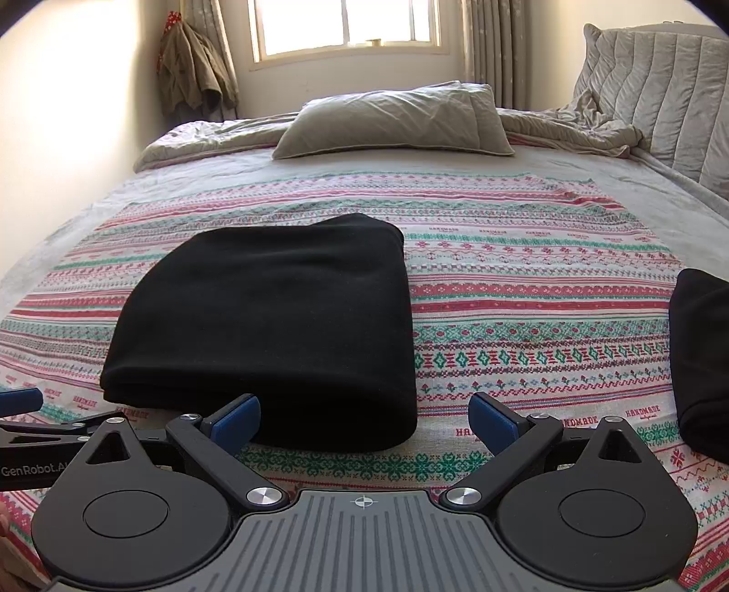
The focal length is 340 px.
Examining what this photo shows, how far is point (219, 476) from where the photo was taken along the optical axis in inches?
2.41

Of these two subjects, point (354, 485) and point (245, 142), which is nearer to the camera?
point (354, 485)

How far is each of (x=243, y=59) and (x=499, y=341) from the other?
9.091 feet

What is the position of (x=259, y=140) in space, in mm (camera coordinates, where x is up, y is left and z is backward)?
(607, 372, -1022)

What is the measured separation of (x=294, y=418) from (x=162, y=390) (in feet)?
0.304

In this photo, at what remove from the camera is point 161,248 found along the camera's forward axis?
0.471 meters

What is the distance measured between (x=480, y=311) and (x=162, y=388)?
26.5cm

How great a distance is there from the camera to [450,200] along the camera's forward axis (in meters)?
0.523

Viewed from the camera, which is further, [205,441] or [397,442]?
[397,442]

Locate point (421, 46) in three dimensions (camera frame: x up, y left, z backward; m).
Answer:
(1.944, -0.391, -1.866)

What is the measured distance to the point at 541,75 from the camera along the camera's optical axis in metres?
1.714

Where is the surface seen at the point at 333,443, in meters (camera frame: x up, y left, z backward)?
(-0.076, 0.020, -0.195)

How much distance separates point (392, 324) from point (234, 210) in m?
0.444

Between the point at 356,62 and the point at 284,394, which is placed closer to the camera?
the point at 284,394

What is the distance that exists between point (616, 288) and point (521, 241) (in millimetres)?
142

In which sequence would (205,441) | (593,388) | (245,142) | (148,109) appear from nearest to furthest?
1. (205,441)
2. (593,388)
3. (245,142)
4. (148,109)

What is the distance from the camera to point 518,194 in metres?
0.540

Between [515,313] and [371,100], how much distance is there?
0.817m

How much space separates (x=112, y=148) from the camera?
1.485 metres

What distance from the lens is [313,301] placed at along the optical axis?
0.241 metres

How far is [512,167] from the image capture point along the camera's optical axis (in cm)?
68.2

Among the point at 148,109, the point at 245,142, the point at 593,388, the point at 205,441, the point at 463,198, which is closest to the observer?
the point at 205,441

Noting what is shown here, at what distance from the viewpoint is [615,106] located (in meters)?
0.912
